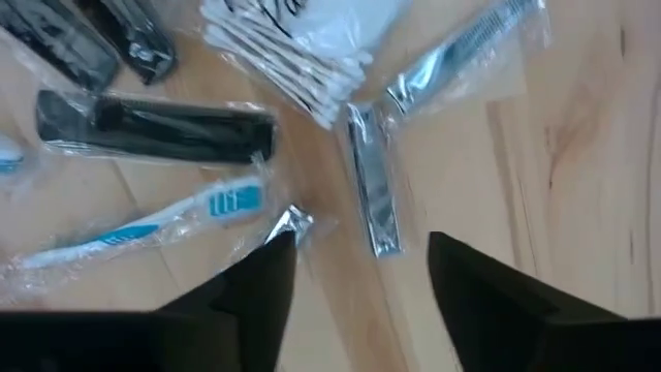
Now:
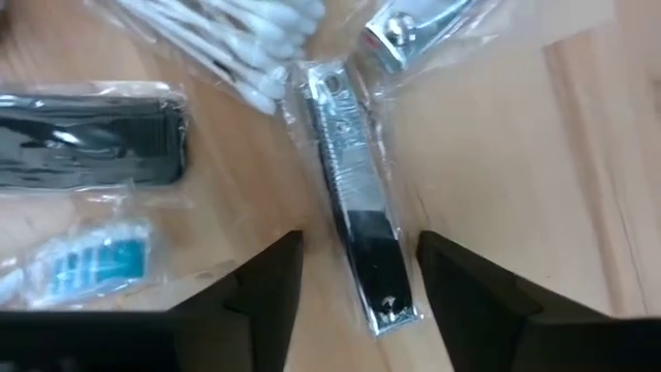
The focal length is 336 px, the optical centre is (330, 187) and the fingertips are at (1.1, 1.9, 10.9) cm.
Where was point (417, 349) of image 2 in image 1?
[398, 272]
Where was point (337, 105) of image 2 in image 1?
[366, 128]
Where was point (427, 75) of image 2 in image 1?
[418, 117]
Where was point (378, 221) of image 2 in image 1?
[382, 192]
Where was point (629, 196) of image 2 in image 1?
[528, 191]
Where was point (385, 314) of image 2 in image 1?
[383, 246]
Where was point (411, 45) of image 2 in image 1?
[411, 102]
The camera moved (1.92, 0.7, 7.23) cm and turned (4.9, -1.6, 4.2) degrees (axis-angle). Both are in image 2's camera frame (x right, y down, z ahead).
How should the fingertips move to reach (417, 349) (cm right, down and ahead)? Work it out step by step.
Match in image 1: (398, 272)
Lens distortion: small
With the camera's turn undone = (398, 272) rotated by (-4.9, 1.6, -4.2) degrees = (417, 298)
Shift in y = 298 − 349 = -51 px
Pixels from centre = 298 − 187 = 111 px
Depth = (focal length × move down − pixels from centre × move ahead) ÷ shift = (336 × 0.7 − 111 × 7.23) ÷ (-51) = (235.2 − 802.53) ÷ (-51) = -567.33 ÷ (-51) = 11.1 cm
Right of the camera = (x − centre x) × depth ÷ focal length = (417 − 330) × 11.1 ÷ 336 = 2.9 cm
Down from the camera = (y − centre y) × depth ÷ focal length = (349 − 187) × 11.1 ÷ 336 = 5.4 cm
Offset = (right, down, depth) − fingertips = (2.9, 5.4, 11.1) − (1.1, 1.9, 10.9) = (1.8, 3.5, 0.2) cm
Between the fingers? no
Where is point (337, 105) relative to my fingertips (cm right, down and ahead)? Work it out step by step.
Match in image 1: (366, 128)
Lens distortion: small
With the camera's turn undone = (366, 128) rotated by (-4.9, 1.6, -4.2) degrees = (372, 154)
Shift in y = 154 − 105 = 49 px
Pixels from centre = 154 − 187 = -33 px
Depth = (focal length × move down − pixels from centre × move ahead) ÷ shift = (336 × 0.7 − (-33) × 7.23) ÷ 49 = (235.2 − (-238.59)) ÷ 49 = 473.79 ÷ 49 = 9.7 cm
Right of the camera = (x − centre x) × depth ÷ focal length = (337 − 330) × 9.7 ÷ 336 = 0.2 cm
Down from the camera = (y − centre y) × depth ÷ focal length = (105 − 187) × 9.7 ÷ 336 = -2.4 cm
Offset = (right, down, depth) − fingertips = (0.2, -2.4, 9.7) − (1.1, 1.9, 10.9) = (-0.9, -4.3, -1.2) cm
Between the fingers? no
